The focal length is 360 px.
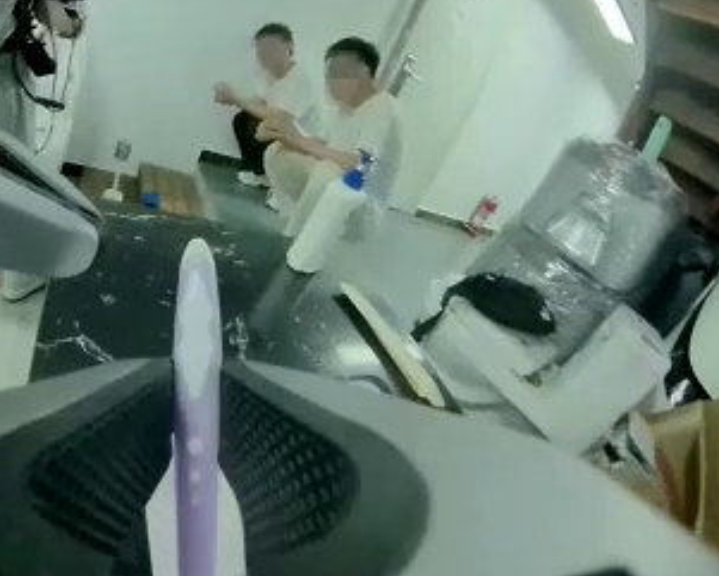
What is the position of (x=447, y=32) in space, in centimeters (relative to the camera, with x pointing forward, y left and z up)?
(229.7, -76.9, 170.8)

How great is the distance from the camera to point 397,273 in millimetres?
2363

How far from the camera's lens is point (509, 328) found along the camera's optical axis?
1112 millimetres

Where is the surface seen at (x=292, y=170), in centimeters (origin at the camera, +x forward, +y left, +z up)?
(153.5, 27.3, 50.8)

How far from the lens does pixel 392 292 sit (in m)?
2.15

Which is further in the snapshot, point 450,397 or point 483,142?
point 483,142

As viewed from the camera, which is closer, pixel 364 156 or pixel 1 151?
pixel 1 151

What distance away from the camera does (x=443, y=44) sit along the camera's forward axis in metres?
2.34

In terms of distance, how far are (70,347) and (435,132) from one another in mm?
3030

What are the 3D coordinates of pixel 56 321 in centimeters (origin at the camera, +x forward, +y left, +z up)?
(25.5, 26.2, -4.8)

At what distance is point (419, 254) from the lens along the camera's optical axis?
9.154 ft

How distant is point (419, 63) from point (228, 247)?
243.7 cm

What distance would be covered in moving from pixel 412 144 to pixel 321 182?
5.891ft

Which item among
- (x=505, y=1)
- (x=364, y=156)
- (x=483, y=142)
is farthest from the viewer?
(x=483, y=142)

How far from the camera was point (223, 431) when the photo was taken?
0.357 feet

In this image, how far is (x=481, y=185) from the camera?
3.63 meters

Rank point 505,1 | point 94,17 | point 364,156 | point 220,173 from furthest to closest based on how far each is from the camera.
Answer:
point 505,1, point 220,173, point 94,17, point 364,156

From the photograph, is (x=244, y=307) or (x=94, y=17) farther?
(x=94, y=17)

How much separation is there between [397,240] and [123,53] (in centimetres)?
222.3

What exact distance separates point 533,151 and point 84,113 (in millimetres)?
4097

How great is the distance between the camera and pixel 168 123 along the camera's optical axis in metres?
1.70

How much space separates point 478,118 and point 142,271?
3.26 metres

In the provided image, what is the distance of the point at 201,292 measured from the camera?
117 mm
